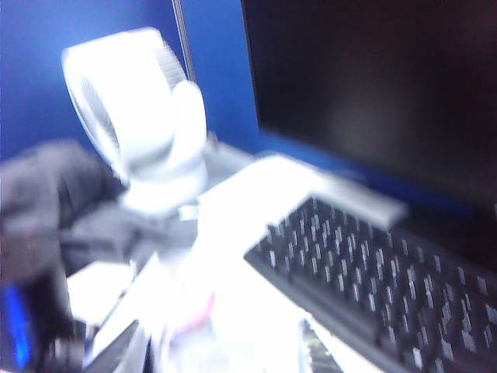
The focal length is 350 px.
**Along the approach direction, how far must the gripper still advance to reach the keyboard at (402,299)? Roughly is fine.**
Roughly 19 cm ahead of the tips.

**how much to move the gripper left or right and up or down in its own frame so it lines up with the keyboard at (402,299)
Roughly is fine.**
You'd move 16 cm to the right and 21 cm down.

